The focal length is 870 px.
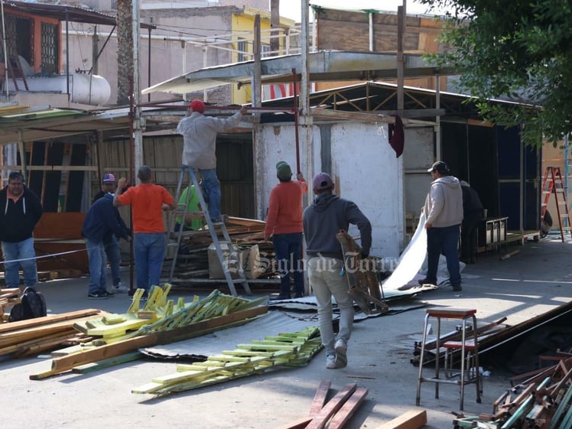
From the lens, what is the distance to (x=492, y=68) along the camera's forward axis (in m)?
7.89

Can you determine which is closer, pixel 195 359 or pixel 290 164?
pixel 195 359

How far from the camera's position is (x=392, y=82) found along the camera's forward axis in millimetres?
21982

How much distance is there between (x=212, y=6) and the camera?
40.5m

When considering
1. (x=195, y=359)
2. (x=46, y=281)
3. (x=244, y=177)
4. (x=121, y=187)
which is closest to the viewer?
(x=195, y=359)

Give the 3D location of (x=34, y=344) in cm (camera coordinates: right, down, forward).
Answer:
(-269, 139, 932)

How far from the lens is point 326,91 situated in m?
19.3

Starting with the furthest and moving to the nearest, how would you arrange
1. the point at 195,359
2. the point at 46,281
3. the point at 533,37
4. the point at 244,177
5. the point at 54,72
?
1. the point at 54,72
2. the point at 244,177
3. the point at 46,281
4. the point at 195,359
5. the point at 533,37

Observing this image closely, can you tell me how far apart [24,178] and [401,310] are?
21.8 feet

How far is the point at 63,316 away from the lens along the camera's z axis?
998cm

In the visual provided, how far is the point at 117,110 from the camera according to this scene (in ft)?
45.8

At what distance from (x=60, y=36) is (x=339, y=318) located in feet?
78.2

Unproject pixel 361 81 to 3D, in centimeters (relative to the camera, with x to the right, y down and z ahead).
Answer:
(162, -286, 1881)

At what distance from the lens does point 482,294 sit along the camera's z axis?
13.1 m

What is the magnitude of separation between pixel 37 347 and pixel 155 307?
158 cm

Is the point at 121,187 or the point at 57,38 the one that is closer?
the point at 121,187

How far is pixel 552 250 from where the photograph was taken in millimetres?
19753

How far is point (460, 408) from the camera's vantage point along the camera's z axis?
6952mm

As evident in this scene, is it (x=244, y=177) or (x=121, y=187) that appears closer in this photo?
(x=121, y=187)

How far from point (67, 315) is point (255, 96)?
6.54m

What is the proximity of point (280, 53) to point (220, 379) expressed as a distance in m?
26.7

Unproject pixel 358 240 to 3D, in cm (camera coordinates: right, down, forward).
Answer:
(124, 45, 1504)

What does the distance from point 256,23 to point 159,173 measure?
558cm
